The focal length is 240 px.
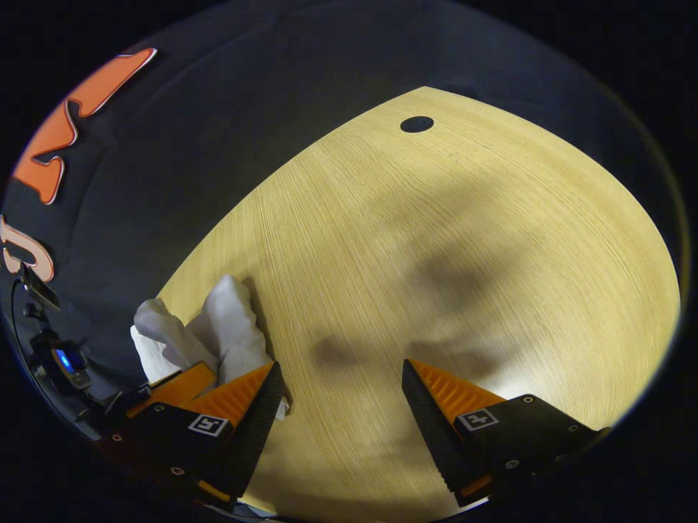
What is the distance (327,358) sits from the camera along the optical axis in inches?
8.60

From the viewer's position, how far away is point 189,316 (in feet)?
1.330

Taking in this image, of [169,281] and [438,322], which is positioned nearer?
[438,322]

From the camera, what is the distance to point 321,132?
0.395 m

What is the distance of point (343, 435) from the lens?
171mm

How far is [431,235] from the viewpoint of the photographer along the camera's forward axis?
217mm

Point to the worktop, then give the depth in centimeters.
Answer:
[451,239], 20.6 centimeters

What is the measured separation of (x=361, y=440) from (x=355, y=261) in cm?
21.5

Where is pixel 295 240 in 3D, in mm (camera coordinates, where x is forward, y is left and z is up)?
(315, 74, 34)

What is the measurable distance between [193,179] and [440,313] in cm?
47.5

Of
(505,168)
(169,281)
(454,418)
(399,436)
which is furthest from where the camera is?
(169,281)

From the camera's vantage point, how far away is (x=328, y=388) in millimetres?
203

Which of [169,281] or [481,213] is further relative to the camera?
[169,281]

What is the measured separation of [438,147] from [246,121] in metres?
0.313

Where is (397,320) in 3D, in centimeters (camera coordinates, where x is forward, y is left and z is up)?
(20.1, -4.4, -6.0)

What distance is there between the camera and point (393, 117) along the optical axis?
328 mm

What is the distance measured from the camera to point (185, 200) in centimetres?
38.4

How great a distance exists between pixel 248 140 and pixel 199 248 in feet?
1.048
